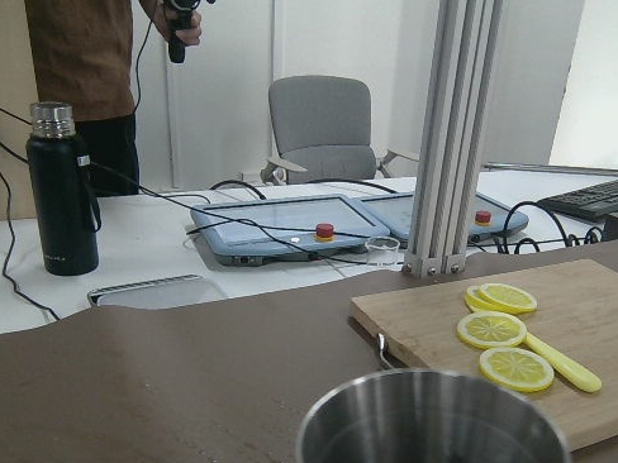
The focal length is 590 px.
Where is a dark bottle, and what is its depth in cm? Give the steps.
Location: (69, 218)
Opposite edges: (50, 103), (77, 273)
Size in pixels = √((77 - 50)² + (273 - 103)²) = 172 px
Real size ≈ 22.7 cm
Distance = focal length × real size / size in pixels = 590 × 22.7 / 172 = 77.9 cm
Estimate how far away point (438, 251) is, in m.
0.639
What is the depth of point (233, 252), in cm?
87.8
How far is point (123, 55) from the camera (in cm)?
129.1
